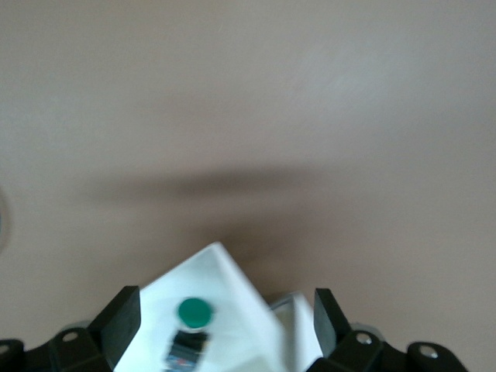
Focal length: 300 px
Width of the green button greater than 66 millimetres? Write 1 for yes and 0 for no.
0
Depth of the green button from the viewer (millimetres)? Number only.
307
